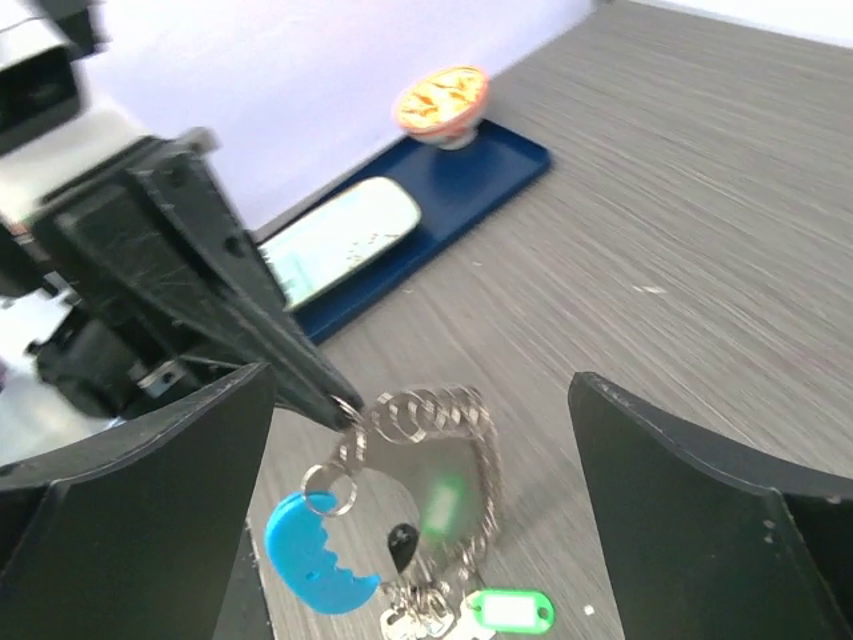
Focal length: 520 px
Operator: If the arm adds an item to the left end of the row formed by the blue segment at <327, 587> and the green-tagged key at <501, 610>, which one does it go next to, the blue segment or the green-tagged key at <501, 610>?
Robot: the blue segment
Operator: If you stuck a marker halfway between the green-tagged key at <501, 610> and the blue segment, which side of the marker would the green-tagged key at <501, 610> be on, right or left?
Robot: right
